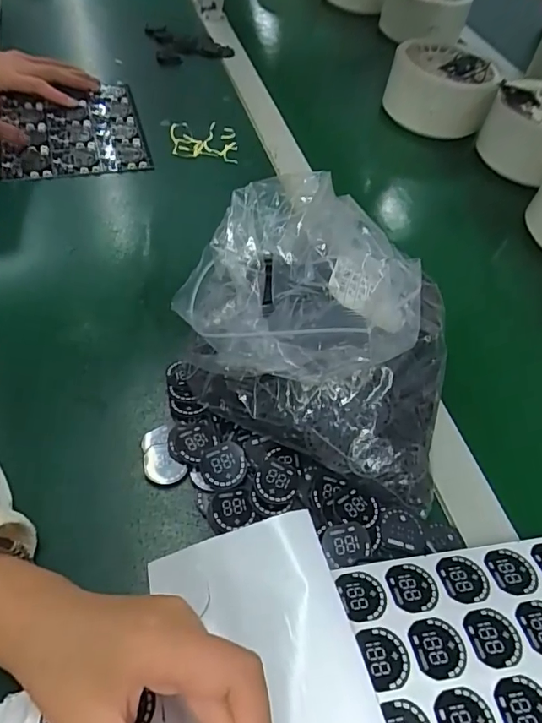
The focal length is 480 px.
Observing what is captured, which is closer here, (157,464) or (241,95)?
(157,464)

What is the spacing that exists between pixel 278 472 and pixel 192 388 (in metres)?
0.09

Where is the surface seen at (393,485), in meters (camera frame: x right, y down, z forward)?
(0.084, 0.084, 0.330)

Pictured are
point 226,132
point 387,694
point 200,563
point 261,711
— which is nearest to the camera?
point 261,711

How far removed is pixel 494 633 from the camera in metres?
0.27

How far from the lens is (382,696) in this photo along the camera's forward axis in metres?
0.24

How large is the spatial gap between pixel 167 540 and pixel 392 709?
15.8cm

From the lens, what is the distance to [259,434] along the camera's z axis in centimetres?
34.9

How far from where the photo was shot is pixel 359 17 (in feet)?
2.87

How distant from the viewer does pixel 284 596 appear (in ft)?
0.85

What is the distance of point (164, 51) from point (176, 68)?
0.03 m

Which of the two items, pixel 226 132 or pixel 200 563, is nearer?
pixel 200 563

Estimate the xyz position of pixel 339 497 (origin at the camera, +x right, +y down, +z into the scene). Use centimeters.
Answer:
(4.7, 9.2, 32.9)

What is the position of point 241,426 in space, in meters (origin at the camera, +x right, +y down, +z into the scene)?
(-0.021, 0.046, 0.345)

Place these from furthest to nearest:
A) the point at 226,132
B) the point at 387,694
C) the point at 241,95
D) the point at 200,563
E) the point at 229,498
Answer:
the point at 241,95 > the point at 226,132 > the point at 229,498 > the point at 200,563 > the point at 387,694

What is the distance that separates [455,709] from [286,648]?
8.8cm

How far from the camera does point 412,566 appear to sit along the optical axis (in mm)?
296

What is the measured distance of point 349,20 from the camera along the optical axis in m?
0.90

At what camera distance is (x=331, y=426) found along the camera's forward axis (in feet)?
1.06

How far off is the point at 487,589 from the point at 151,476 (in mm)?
222

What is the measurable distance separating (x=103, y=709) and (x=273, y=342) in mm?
198

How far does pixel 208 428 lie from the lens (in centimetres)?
35.2

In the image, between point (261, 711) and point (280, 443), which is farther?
point (280, 443)
